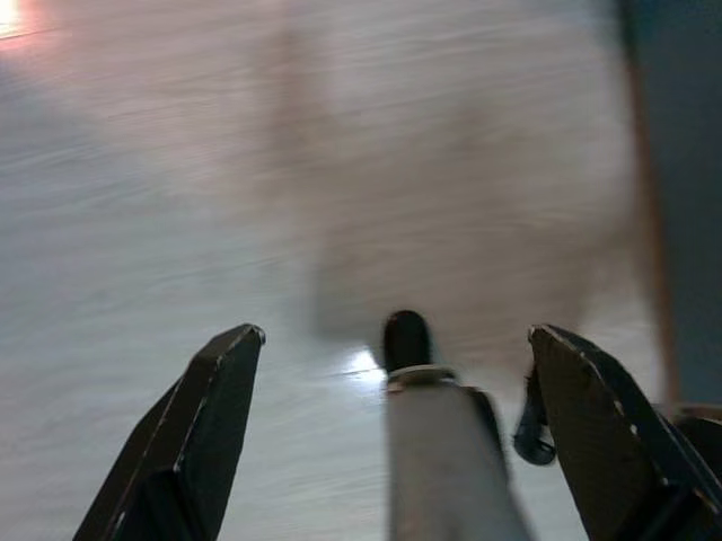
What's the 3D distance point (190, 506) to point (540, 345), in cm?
8.0 centimeters

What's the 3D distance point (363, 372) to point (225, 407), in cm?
55.2 centimeters

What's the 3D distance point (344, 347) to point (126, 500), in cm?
56.9 centimeters

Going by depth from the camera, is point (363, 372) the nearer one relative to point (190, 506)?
no

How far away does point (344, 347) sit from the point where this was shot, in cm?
62.5 centimeters

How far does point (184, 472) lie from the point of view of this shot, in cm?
6.7 centimeters

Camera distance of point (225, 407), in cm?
8.3 centimeters

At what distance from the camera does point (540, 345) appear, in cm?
10.7 centimeters

